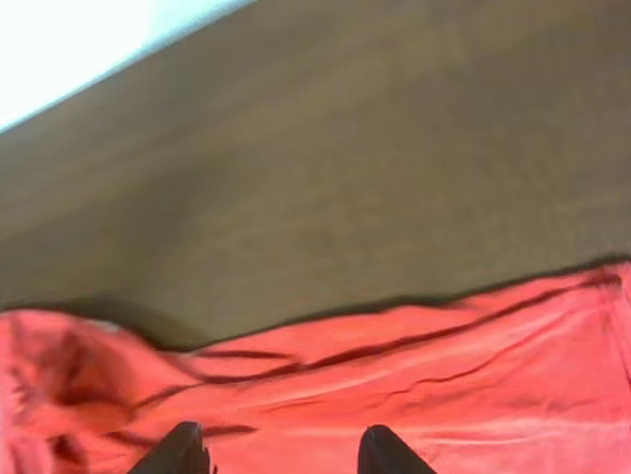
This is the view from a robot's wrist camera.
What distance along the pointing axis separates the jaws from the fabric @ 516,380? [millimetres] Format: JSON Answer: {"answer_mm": 200}
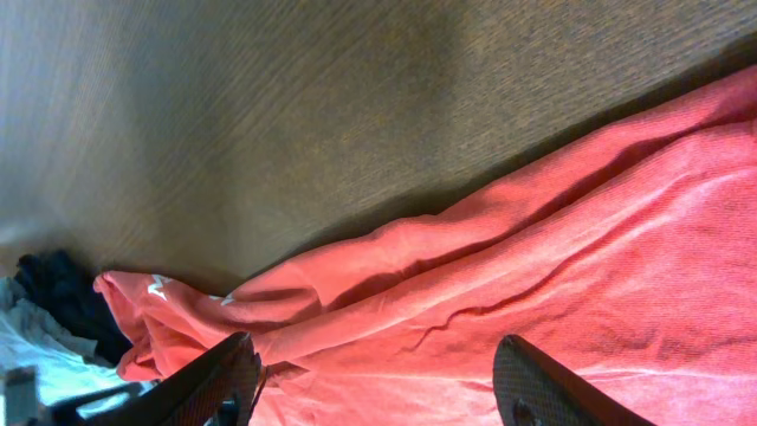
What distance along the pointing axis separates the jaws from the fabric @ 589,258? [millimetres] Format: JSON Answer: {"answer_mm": 58}
